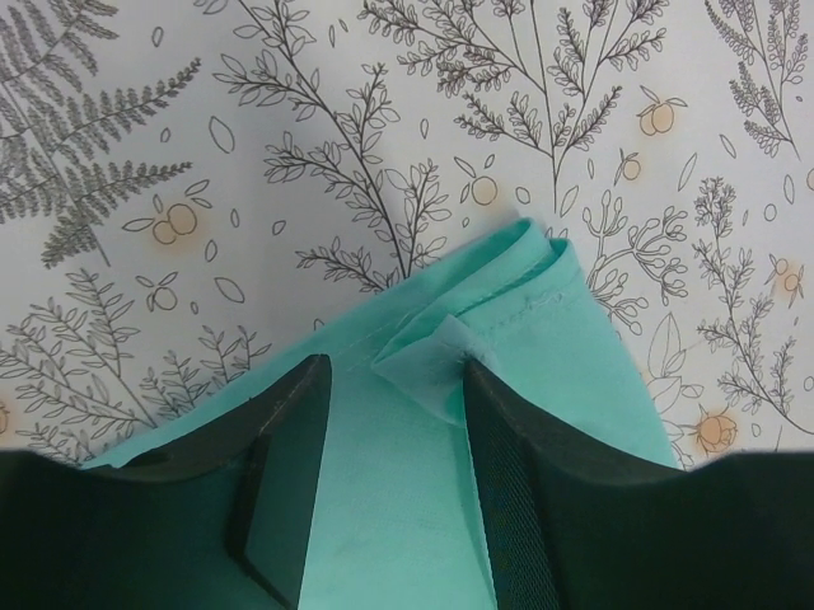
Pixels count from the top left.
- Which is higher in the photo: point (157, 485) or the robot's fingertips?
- The robot's fingertips.
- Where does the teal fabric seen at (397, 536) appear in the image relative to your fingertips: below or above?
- Below.
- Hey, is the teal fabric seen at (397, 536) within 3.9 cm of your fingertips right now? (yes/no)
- No.
